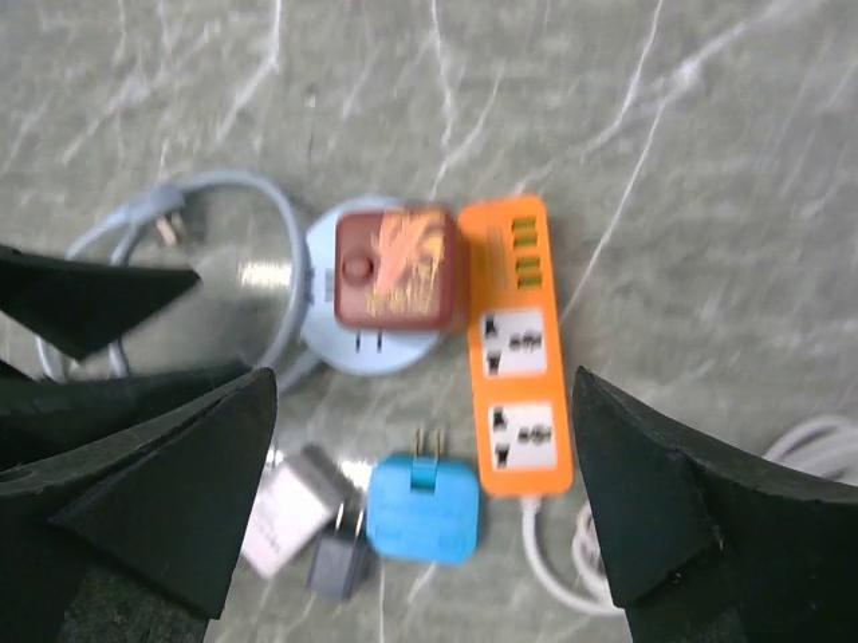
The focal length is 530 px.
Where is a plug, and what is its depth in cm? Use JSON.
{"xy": [343, 552], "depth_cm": 29.7}
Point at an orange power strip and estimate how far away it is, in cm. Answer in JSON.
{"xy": [514, 334], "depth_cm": 28.1}
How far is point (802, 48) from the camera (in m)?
0.29
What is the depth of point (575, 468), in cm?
29.8
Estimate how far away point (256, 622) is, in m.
0.33
